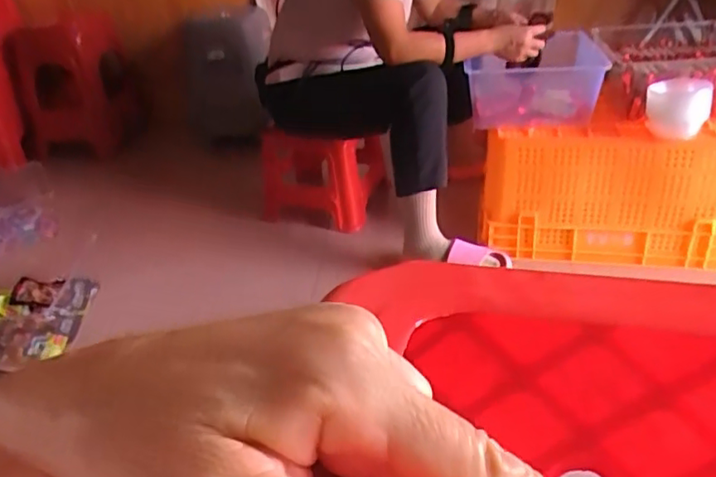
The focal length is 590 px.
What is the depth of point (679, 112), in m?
1.178
